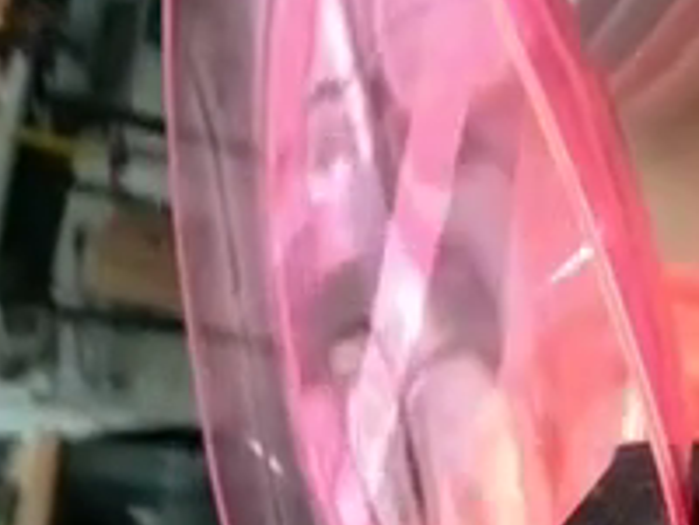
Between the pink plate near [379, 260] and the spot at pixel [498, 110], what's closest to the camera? spot at pixel [498, 110]
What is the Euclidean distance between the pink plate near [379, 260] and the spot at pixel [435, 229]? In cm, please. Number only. 1.3
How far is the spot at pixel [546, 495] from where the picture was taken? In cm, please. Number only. 13.9
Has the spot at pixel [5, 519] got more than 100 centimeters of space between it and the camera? Yes.
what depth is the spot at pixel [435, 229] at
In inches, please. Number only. 6.1
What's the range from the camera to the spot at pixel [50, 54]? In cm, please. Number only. 270.8
